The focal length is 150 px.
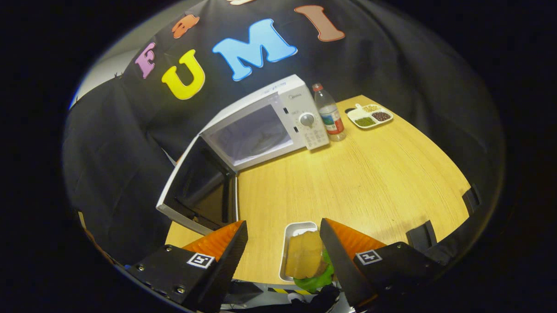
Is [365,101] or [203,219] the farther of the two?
[365,101]

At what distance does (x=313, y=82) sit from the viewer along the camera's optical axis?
636mm

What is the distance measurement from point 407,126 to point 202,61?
0.96 meters

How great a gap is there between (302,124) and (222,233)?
38.2 cm

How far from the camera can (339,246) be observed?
8.2cm

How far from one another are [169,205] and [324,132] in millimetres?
450

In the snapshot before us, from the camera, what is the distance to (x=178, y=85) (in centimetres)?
64.0

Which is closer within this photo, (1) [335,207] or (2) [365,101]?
(1) [335,207]

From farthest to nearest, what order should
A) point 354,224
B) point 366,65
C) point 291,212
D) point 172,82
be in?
point 172,82 → point 366,65 → point 291,212 → point 354,224

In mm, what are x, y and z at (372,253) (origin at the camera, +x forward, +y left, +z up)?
(58, -55, -65)

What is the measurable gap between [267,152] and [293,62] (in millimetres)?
496

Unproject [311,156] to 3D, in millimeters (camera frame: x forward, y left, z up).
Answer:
(476, -105, 0)

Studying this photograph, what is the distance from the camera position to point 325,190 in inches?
13.98

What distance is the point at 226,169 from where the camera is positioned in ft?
1.70

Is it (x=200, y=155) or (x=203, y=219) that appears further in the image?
(x=200, y=155)

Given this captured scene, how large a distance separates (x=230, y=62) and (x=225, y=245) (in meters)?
0.81

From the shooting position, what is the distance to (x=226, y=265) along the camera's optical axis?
0.07 m

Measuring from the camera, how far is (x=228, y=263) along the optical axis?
0.07 m

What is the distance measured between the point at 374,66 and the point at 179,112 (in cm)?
112.6

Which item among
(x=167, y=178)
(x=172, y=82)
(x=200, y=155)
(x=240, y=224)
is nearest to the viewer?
(x=240, y=224)

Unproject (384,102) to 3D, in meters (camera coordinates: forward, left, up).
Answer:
(0.626, -0.577, 0.351)

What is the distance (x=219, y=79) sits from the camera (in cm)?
64.3

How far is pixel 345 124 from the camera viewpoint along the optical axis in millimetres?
527
